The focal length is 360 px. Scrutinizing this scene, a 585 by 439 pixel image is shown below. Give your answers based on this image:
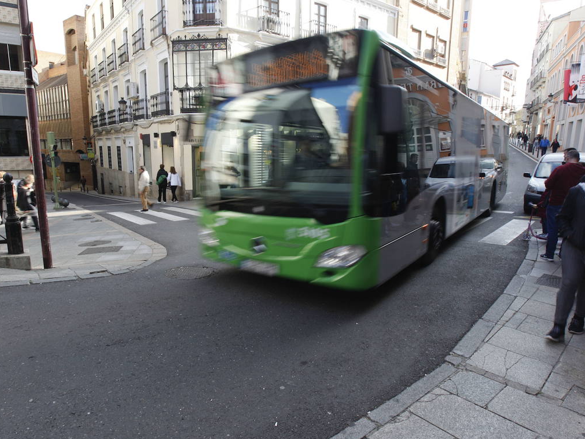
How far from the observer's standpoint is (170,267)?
6.10 m

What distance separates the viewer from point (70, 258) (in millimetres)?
6850

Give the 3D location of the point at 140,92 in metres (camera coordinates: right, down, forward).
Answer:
(-9.43, -7.89, 21.97)

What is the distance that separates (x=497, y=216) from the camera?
10.3m

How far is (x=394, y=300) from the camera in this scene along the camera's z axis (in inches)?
183

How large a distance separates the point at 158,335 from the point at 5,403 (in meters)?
1.30

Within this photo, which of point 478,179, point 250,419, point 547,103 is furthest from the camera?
point 547,103

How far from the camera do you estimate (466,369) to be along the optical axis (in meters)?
3.15

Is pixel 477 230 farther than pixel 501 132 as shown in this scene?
No

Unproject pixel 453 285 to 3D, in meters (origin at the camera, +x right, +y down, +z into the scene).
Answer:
(2.24, 0.92, 5.14)

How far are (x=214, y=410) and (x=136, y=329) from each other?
1.62 m

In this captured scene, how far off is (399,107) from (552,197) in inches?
152

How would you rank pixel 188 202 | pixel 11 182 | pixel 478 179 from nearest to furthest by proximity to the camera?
pixel 11 182 → pixel 478 179 → pixel 188 202

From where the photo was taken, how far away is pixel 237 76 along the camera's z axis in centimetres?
472

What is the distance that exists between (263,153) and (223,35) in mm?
15143

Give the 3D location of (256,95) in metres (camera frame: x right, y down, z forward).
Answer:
(-0.47, -1.58, 4.55)

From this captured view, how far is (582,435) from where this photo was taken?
2395 mm

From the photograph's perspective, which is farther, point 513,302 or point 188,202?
point 188,202

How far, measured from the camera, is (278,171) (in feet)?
14.0

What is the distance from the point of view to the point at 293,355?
132 inches

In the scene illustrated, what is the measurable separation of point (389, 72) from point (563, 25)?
5482cm

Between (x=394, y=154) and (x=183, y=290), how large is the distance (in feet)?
10.7

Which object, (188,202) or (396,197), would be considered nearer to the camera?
(396,197)
